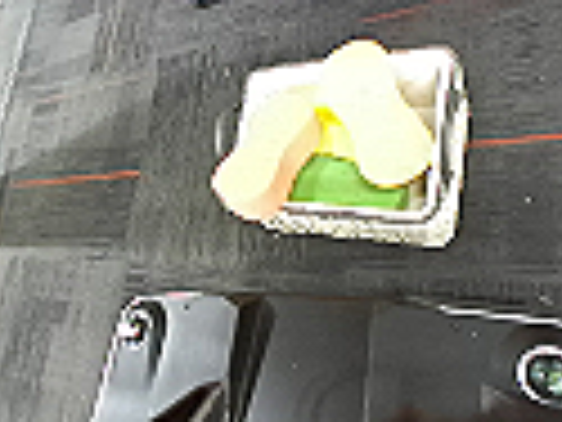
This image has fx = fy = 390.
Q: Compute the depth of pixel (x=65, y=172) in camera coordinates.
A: Pixel (x=65, y=172) sits about 1.285m away.
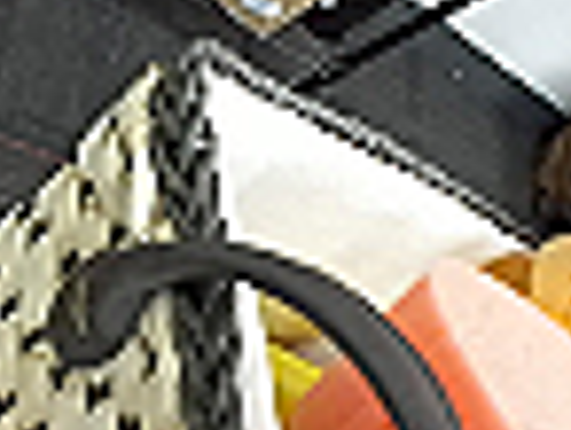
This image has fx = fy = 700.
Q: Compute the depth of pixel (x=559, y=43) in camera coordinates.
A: Pixel (x=559, y=43) sits about 1.676m away.
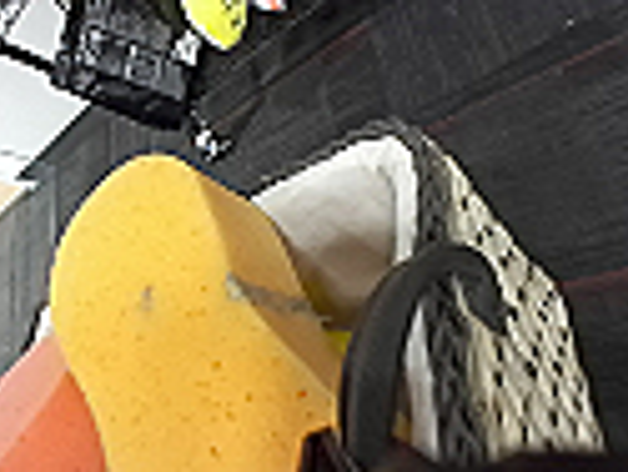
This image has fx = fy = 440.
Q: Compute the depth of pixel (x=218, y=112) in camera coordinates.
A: Pixel (x=218, y=112) sits about 1.196m away.
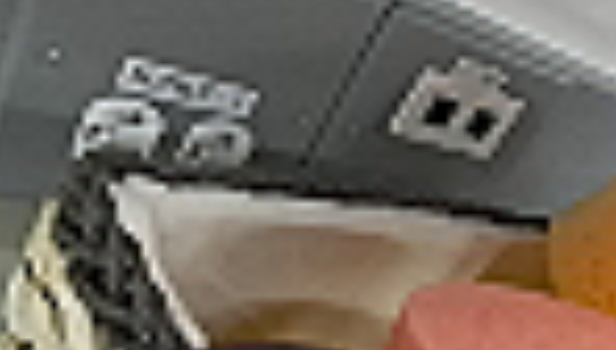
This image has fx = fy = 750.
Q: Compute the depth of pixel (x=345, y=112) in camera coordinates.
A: Pixel (x=345, y=112) sits about 0.326m away.
